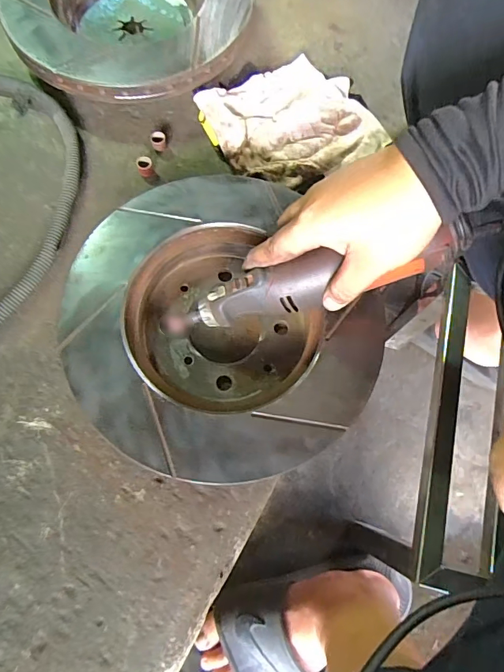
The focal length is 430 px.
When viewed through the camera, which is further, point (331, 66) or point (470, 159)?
point (331, 66)

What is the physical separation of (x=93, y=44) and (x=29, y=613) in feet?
1.64

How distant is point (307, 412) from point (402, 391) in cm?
34.1

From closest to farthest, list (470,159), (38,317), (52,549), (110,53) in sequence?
(470,159) < (52,549) < (38,317) < (110,53)

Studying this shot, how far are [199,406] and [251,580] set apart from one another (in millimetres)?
315

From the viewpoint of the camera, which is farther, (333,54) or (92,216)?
(333,54)

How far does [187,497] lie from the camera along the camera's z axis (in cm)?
33.9

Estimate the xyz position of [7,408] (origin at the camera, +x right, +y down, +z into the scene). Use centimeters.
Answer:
(-20.1, 6.0, 35.2)

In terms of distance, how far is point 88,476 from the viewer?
340 millimetres

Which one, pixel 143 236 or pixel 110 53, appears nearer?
pixel 143 236

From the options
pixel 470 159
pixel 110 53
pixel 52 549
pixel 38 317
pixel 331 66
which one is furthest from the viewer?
pixel 331 66

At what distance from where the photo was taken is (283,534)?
544 millimetres

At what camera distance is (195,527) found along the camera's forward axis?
0.33 m

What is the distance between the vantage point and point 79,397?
316 millimetres

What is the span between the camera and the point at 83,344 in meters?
0.33

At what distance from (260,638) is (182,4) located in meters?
0.71

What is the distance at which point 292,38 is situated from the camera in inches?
19.37

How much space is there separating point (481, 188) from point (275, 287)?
0.14 meters

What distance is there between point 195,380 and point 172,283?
0.09m

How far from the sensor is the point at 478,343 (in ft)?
1.86

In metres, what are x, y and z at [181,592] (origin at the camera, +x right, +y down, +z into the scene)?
(-0.052, 0.192, 0.320)

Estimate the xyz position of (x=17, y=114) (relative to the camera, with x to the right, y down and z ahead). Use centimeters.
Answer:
(-24.2, -22.9, 44.2)

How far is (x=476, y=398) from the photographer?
0.62m
